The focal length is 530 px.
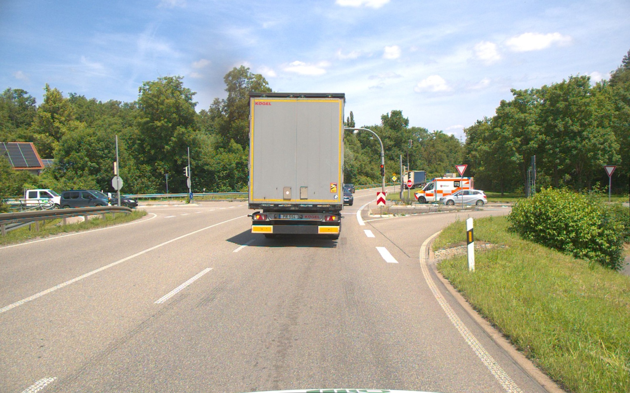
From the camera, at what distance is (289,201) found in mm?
14063

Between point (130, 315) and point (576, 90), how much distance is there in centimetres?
6064

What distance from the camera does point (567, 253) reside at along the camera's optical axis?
14274 millimetres

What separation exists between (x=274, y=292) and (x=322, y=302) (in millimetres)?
928

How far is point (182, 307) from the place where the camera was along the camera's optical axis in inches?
274

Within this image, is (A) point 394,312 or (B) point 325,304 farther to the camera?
(B) point 325,304

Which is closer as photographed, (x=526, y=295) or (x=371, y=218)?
(x=526, y=295)

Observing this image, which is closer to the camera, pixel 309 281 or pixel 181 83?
pixel 309 281

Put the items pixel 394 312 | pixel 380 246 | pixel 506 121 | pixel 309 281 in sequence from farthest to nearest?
pixel 506 121
pixel 380 246
pixel 309 281
pixel 394 312

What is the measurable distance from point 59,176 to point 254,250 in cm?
6570

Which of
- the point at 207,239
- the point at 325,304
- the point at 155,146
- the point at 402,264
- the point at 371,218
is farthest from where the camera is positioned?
the point at 155,146

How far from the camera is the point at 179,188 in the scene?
6751 centimetres

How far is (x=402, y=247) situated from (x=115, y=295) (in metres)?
8.71

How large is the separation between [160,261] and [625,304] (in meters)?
8.58

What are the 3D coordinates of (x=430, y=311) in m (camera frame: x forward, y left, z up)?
(6.89, -1.43, -1.47)

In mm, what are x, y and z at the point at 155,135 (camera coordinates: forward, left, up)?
(64855, 20168, 6770)

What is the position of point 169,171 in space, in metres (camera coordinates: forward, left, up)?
(65.52, 18.66, 2.54)

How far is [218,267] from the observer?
34.6 feet

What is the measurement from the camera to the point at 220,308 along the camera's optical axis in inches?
274

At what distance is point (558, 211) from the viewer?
14.5 m

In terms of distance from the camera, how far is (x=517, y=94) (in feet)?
204

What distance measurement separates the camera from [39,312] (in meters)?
6.57

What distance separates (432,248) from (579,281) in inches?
180
